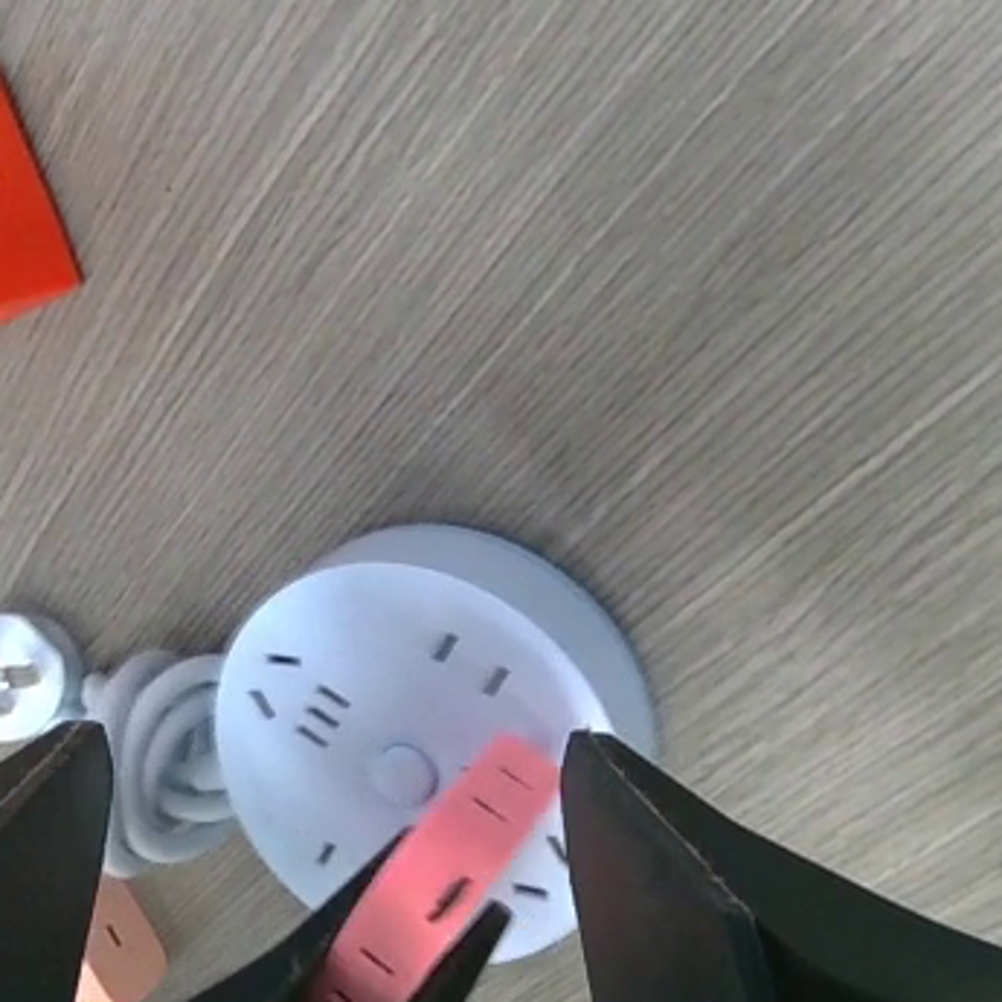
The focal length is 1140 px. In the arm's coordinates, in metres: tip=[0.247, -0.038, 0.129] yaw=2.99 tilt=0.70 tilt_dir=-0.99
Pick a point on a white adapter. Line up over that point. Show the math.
White adapter: at (428, 640)
Spot straight below the gripper: (610, 514)
Offset right in the picture ~ -0.028 m
Offset up in the picture ~ -0.024 m
Picture right, in the arm's axes = (cos(yaw), sin(yaw)) = (cos(2.99), sin(2.99)) = (-0.989, 0.151)
Picture up, in the arm's axes = (-sin(yaw), cos(yaw)) = (-0.151, -0.989)
Move = offset right * picture right + offset up * picture up = -0.028 * (-0.989, 0.151) + (-0.024) * (-0.151, -0.989) = (0.031, 0.020) m
New position = tip + move = (0.247, -0.038) + (0.031, 0.020) = (0.278, -0.018) m
Distance to move = sqrt(0.031**2 + 0.020**2) = 0.037 m
Lined up to begin with (within 0.02 m)? 0.037 >= 0.02, so no
